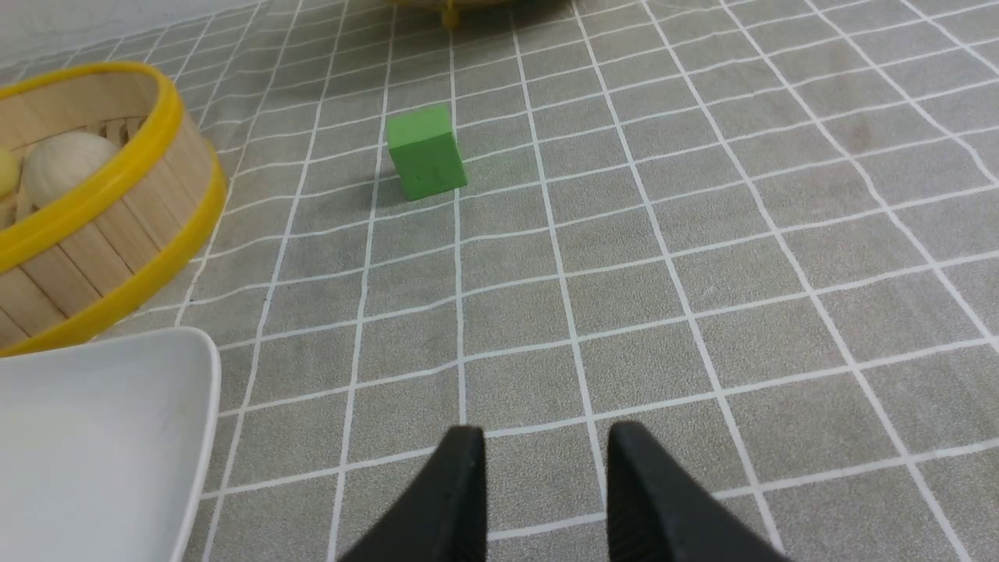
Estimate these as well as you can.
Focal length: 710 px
what depth is the green cube at -> roughly 38.6 cm
Can I get the width of the green cube? -> roughly 3.6 cm
